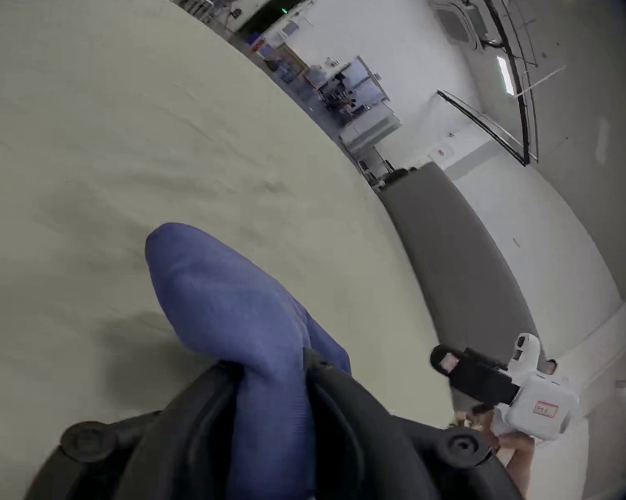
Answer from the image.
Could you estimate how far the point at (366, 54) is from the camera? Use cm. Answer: 527.4 centimetres
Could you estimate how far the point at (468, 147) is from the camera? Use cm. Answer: 677.6 centimetres
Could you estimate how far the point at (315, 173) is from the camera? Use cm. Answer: 65.0 centimetres
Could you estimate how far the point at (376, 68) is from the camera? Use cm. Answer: 563.4 centimetres
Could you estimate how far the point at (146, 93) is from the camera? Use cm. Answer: 22.7 centimetres
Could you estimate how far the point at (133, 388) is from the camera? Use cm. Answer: 10.7 centimetres
